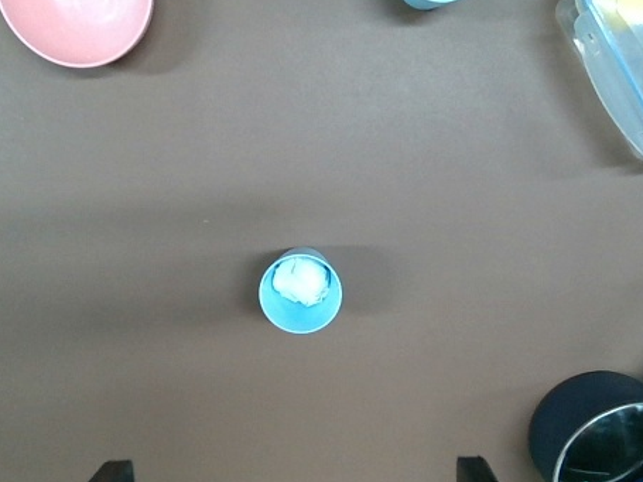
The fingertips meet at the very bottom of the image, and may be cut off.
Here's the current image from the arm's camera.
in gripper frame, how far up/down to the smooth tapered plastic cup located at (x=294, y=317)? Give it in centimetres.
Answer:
3.7 cm down.
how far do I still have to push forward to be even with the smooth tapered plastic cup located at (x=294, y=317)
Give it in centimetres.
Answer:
38.8 cm.
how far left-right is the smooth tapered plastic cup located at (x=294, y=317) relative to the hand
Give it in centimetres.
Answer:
2.5 cm to the left.
